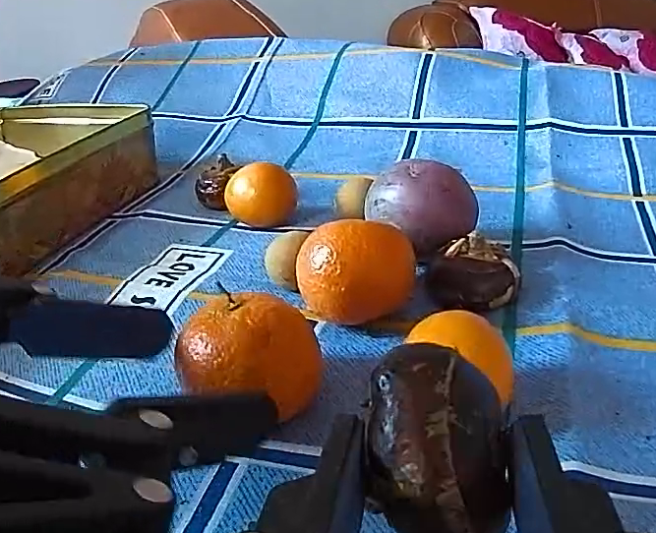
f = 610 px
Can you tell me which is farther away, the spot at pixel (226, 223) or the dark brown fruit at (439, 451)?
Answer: the spot at pixel (226, 223)
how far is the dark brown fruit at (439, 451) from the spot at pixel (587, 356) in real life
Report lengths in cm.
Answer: 13.1 centimetres
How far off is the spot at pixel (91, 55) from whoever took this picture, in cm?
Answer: 239.2 centimetres
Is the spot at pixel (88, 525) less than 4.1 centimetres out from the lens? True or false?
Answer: false
